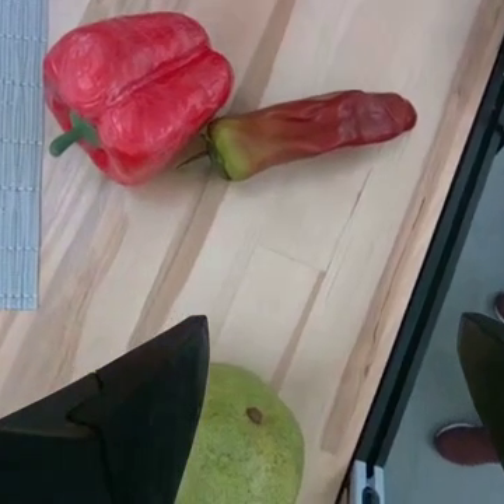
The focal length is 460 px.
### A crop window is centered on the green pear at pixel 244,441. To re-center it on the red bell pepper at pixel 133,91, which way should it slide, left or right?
left

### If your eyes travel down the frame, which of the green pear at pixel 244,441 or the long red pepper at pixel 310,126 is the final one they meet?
the green pear

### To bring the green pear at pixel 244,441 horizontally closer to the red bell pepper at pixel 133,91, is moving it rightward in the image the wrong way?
yes

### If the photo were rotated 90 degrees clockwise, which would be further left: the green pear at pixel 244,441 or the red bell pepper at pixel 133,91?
the green pear

